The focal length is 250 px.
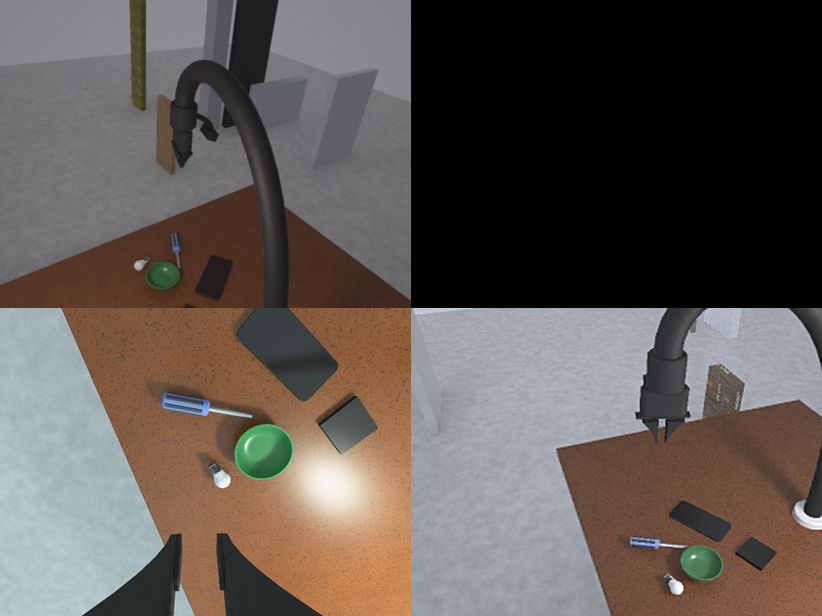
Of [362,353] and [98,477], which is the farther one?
[98,477]

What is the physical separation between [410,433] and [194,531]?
1.369ft

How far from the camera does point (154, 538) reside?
4.580 ft

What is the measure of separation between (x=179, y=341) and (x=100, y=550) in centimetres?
138.1

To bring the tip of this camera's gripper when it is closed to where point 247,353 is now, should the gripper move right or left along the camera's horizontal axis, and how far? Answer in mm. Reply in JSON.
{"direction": "right", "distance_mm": 65}

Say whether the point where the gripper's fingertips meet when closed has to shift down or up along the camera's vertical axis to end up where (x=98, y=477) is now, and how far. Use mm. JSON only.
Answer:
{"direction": "down", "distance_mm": 46}

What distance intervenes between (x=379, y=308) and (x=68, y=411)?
3.801 feet

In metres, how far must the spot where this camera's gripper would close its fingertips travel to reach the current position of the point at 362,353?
0.41

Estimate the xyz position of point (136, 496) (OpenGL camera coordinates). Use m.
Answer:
(-0.360, -0.182, -1.294)

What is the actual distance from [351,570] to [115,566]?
1319 millimetres

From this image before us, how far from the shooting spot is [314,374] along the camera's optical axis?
0.38m

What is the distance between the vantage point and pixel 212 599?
560 millimetres

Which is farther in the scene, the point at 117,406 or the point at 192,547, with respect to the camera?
the point at 192,547

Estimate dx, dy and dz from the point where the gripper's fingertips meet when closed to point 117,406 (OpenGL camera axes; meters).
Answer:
(-0.138, 0.122, -0.296)

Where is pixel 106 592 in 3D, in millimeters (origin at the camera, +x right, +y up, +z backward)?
(-617, -813, -1545)

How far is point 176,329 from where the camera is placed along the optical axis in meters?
0.36

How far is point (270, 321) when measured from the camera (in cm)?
34.7

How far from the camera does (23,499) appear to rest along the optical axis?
128.9 cm

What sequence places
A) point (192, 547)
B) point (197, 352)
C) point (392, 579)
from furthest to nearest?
point (392, 579), point (192, 547), point (197, 352)

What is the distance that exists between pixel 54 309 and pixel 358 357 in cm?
110.8

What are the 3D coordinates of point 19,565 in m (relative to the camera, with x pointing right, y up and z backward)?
(-1.091, -0.603, -1.452)

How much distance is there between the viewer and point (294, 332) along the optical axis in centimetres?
35.3

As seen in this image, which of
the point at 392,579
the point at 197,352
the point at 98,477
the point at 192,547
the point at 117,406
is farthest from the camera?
the point at 98,477

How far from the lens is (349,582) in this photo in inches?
21.58

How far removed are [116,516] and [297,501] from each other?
43.70 inches

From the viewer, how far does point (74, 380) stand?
3.520 feet
